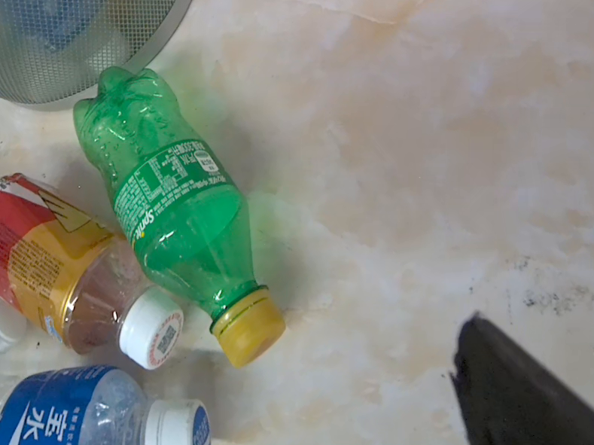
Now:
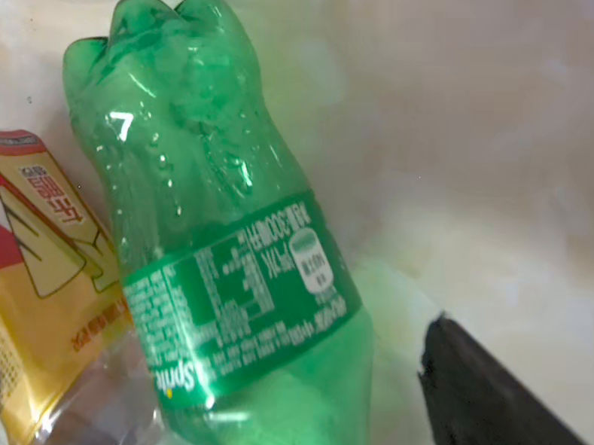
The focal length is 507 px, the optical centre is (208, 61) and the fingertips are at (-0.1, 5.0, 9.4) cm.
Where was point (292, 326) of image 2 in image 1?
[197, 181]
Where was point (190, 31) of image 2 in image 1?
[139, 82]
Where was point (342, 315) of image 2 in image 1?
[223, 181]
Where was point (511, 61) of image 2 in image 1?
[300, 76]
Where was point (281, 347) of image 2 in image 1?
[192, 189]
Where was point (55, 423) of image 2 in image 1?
[75, 304]
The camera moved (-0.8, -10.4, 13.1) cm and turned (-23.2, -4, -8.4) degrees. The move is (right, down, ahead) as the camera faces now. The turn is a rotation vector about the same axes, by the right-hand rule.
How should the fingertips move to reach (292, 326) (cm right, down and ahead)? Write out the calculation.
In image 1: (197, 181)
Lens distortion: small
Without the rotation = (197, 181) rotated by (23.2, 4, 8.4) degrees = (231, -27)
Parallax in y = -27 - 326 = -353 px
Pixels from centre = -27 - 61 = -88 px
Depth = (focal length × move down - pixels from centre × move ahead) / parallax = (507 × (-10.4) - (-88) × 13.1) / (-353) = (-5272.8 - (-1152.8)) / (-353) = -4120 / (-353) = 11.7 cm
Right of the camera ≈ 2.0 cm
Down from the camera ≈ 5.7 cm
Offset = (right, down, depth) - fingertips = (2.0, 5.7, 11.7) - (-0.1, 5.0, 9.4) = (2.1, 0.7, 2.3) cm
Between the fingers? no
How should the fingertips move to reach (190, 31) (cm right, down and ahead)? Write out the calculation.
In image 1: (139, 82)
Lens distortion: small
Without the rotation = (139, 82) rotated by (23.2, 4, 8.4) degrees = (185, -139)
Parallax in y = -139 - 31 = -170 px
Pixels from centre = -139 - 61 = -200 px
Depth = (focal length × move down - pixels from centre × move ahead) / parallax = (507 × (-10.4) - (-200) × 13.1) / (-170) = (-5272.8 - (-2620)) / (-170) = -2652.8 / (-170) = 15.6 cm
Right of the camera = (x - centre x) × depth / focal length = (190 - 208) × 15.6 / 507 = -0.6 cm
Down from the camera = (y - centre y) × depth / focal length = (31 - 61) × 15.6 / 507 = -0.9 cm
Offset = (right, down, depth) - fingertips = (-0.6, -0.9, 15.6) - (-0.1, 5.0, 9.4) = (-0.5, -5.9, 6.2) cm
Between the fingers? no
